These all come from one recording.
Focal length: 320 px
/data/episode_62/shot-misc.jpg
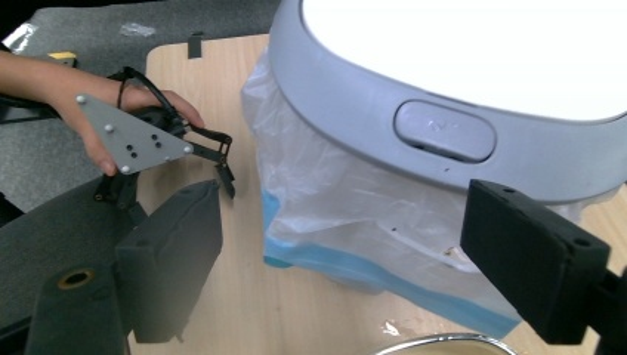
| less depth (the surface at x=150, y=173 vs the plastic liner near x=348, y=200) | The plastic liner near x=348, y=200. |
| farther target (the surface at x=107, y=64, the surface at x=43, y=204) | The surface at x=107, y=64. |
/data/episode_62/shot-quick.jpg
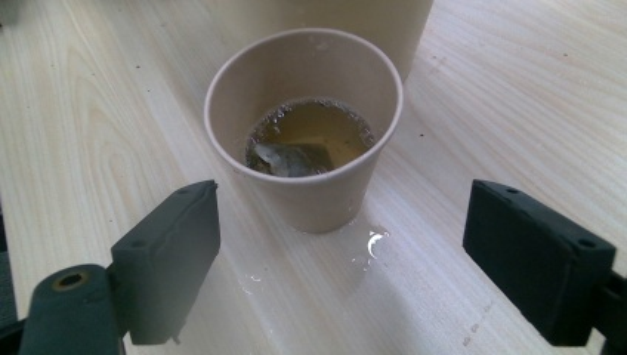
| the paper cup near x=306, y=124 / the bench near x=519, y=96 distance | 15.0 cm. |
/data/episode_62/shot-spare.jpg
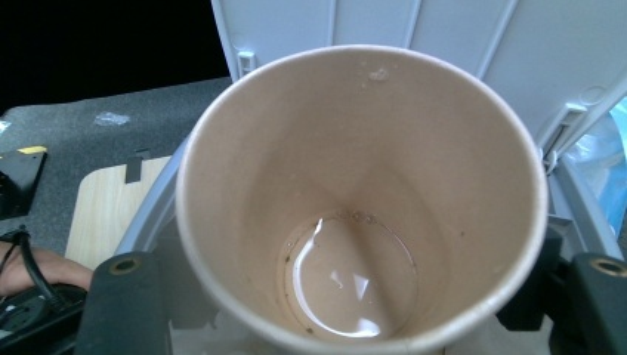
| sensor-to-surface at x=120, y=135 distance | 139.0 cm. |
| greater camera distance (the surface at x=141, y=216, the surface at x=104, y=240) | The surface at x=104, y=240. |
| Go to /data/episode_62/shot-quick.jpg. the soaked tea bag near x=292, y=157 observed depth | 14.6 cm. |
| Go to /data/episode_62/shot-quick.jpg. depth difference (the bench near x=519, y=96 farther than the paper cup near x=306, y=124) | 4.9 cm. |
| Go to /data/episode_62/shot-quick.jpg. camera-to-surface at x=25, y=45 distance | 28.6 cm. |
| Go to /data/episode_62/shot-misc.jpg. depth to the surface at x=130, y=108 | 31.4 cm. |
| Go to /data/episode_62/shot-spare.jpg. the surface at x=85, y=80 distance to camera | 119.3 cm. |
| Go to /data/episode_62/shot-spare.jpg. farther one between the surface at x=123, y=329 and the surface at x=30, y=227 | The surface at x=30, y=227. |
